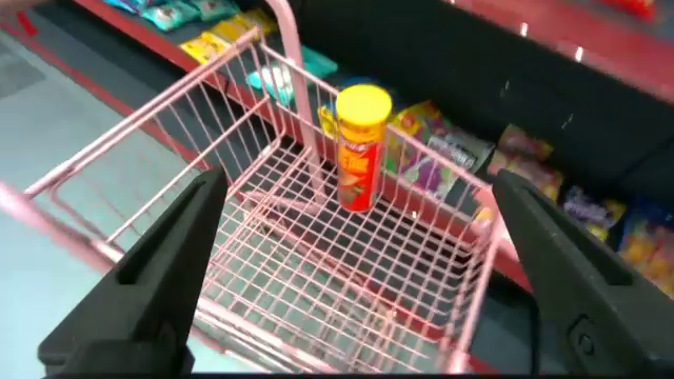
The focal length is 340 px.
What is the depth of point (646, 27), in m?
0.36
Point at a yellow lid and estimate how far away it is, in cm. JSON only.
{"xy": [363, 104], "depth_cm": 43.3}
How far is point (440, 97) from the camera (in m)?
0.85
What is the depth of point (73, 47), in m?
1.47
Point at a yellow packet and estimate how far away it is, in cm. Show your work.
Position in the image: (206, 45)
Edges: (189, 55), (217, 37)
Size in the image = √((217 − 189)² + (55 − 37)²) = 33 px
Physical size ≈ 9.1 cm
Depth = focal length × physical size ÷ size in the image = 340 × 9.1 ÷ 33 = 93.8 cm
